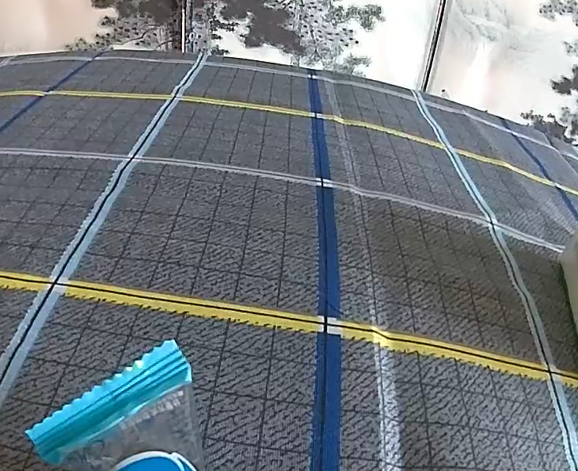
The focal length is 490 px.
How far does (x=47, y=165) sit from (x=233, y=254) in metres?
0.126

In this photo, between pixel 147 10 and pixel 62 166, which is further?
pixel 147 10

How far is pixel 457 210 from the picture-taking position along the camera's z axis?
277 millimetres

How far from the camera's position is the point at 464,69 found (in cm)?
95.4

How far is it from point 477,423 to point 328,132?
0.740 feet

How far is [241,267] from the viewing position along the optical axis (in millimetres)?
195

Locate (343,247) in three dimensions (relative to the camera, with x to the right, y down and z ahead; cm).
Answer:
(2.4, 0.5, 21.9)

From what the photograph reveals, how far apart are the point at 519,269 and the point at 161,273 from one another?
7.16 inches

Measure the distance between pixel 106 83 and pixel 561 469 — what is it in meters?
0.391

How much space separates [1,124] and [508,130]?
451 millimetres

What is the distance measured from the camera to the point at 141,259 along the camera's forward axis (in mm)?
189

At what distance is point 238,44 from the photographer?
2.904 feet

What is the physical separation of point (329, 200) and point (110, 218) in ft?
0.359

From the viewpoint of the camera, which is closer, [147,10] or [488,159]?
[488,159]

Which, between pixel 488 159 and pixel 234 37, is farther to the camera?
pixel 234 37

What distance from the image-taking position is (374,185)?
0.279 m

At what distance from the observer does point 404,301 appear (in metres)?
0.197

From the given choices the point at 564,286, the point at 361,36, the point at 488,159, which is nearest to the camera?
the point at 564,286

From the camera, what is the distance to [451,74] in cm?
96.4

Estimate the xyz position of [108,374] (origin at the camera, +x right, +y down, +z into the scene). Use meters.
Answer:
(-0.056, 0.043, 0.140)

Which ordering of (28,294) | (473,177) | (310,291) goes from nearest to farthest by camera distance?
(28,294), (310,291), (473,177)

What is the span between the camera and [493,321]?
0.201 metres

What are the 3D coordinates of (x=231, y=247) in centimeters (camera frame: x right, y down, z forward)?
(-2.4, 0.5, 20.5)
